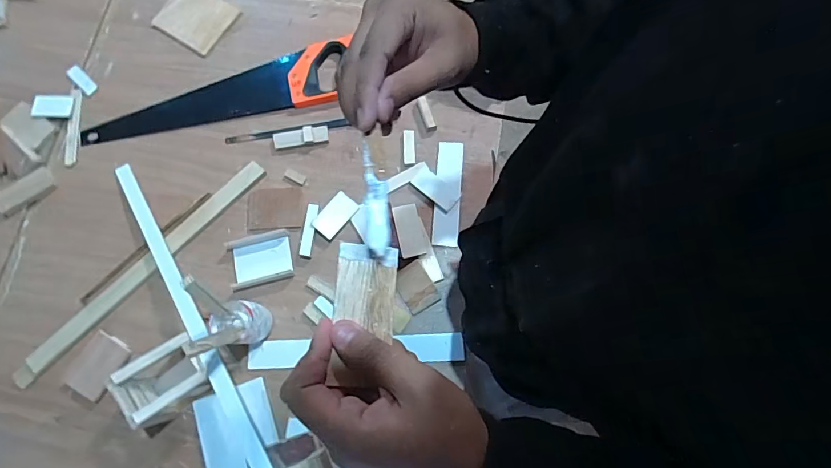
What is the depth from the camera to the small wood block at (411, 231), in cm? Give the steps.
Opposite edges: (405, 204), (417, 256)
Actual size parallel to the image plane ≈ 8.8 cm
Size in the image = √((417 − 405)² + (256 − 204)²) = 53 px
Focal length ≈ 440 px
Depth = focal length × actual size / size in the image = 440 × 8.8 / 53 = 73.1 cm
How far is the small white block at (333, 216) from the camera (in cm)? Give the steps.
Opposite edges: (350, 197), (319, 233)
Actual size parallel to the image plane ≈ 7.9 cm
Size in the image = √((350 − 319)² + (233 − 197)²) = 48 px
Depth = focal length × actual size / size in the image = 440 × 7.9 / 48 = 72.4 cm
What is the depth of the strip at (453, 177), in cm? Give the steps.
Opposite edges: (451, 141), (444, 246)
Actual size parallel to the image plane ≈ 18.1 cm
Size in the image = √((451 − 444)² + (246 − 141)²) = 105 px
Depth = focal length × actual size / size in the image = 440 × 18.1 / 105 = 75.8 cm
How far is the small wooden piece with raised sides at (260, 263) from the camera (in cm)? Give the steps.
Opposite edges: (233, 266), (291, 252)
Actual size parallel to the image plane ≈ 9.7 cm
Size in the image = √((291 − 233)² + (266 − 252)²) = 60 px
Depth = focal length × actual size / size in the image = 440 × 9.7 / 60 = 71.1 cm
